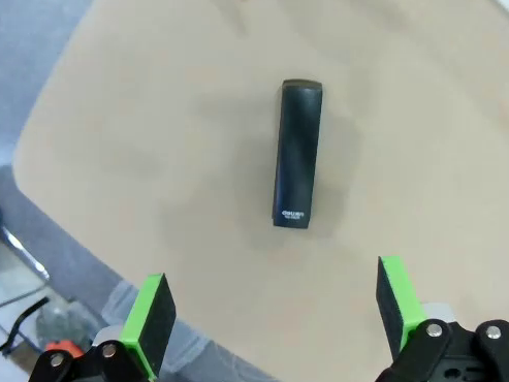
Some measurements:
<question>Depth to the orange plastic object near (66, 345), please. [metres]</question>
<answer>1.208 m</answer>
